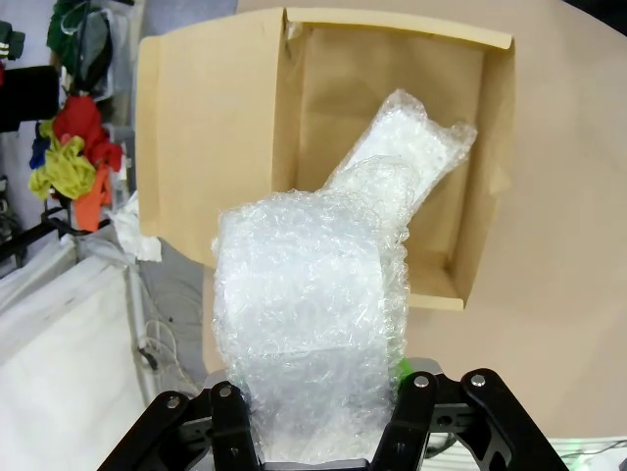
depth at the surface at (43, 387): 103.0 centimetres.
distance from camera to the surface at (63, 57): 106.5 centimetres.
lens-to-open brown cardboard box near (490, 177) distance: 27.9 centimetres.
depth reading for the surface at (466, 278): 31.1 centimetres.
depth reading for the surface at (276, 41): 24.9 centimetres.
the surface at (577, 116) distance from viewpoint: 29.4 centimetres.
